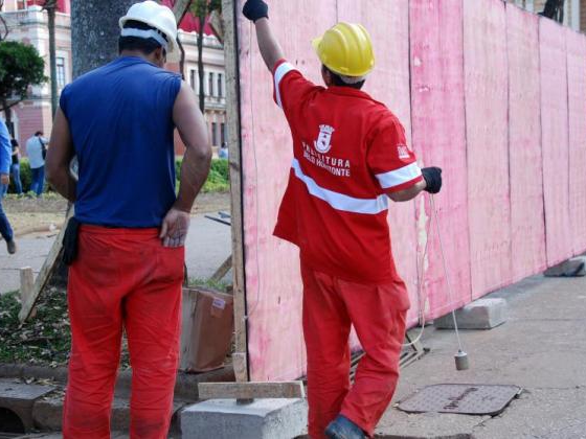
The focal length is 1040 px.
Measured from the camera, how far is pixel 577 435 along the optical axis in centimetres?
463

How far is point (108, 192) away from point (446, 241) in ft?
11.6

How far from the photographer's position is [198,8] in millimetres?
37437

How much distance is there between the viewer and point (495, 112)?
8087 mm

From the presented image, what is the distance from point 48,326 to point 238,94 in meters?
2.64

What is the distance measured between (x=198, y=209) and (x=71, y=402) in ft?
53.2

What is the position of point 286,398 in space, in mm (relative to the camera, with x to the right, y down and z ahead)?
(-32, 860, 4976)

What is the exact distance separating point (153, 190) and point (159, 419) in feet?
2.98

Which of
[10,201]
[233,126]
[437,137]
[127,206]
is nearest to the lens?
[127,206]

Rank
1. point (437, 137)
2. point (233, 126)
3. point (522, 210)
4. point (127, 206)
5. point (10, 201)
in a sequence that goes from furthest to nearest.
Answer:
point (10, 201) → point (522, 210) → point (437, 137) → point (233, 126) → point (127, 206)

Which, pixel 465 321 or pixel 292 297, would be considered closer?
pixel 292 297

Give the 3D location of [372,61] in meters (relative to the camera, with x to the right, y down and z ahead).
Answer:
(0.33, -0.66, 4.30)

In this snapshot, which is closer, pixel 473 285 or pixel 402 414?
pixel 402 414

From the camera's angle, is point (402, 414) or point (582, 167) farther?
point (582, 167)

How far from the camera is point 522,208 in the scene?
28.4 ft

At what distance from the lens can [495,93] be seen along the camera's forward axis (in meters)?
8.09

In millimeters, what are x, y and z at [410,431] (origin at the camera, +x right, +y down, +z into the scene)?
(554, 997, 4872)

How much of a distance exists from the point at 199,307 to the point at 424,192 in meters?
1.88

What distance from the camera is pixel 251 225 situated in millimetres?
4970

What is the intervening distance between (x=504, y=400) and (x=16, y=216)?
13.2m

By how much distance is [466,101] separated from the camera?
7.48 m

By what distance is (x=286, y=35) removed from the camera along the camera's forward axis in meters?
5.22

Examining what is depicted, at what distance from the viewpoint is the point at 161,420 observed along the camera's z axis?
4139mm
